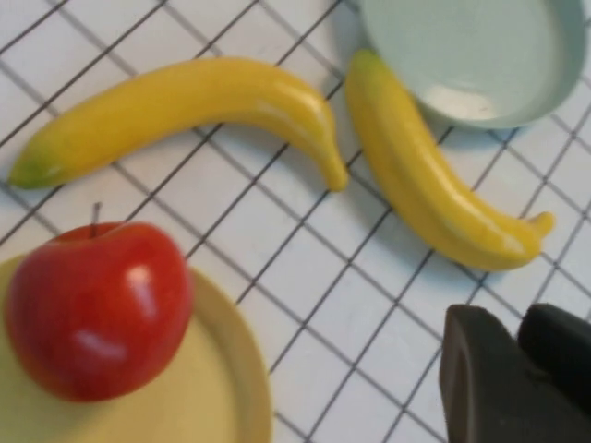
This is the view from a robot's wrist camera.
the spot at (572, 391) range from camera:
0.10 metres
range to the spot at (90, 266):
0.24 metres
lens-to-spot at (257, 166) distance:
0.35 metres
